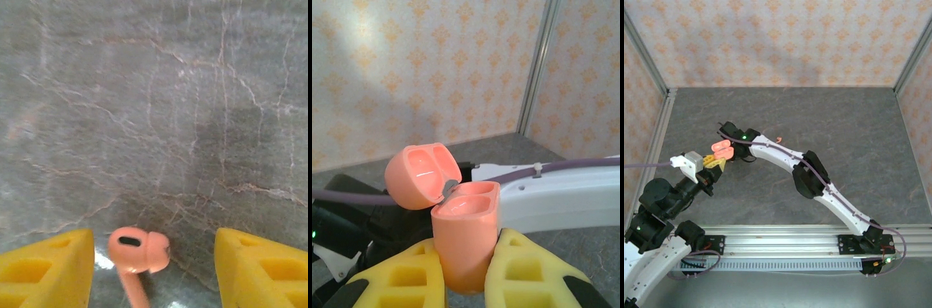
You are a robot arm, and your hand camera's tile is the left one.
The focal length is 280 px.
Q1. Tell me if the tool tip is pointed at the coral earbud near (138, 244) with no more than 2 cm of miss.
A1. Yep.

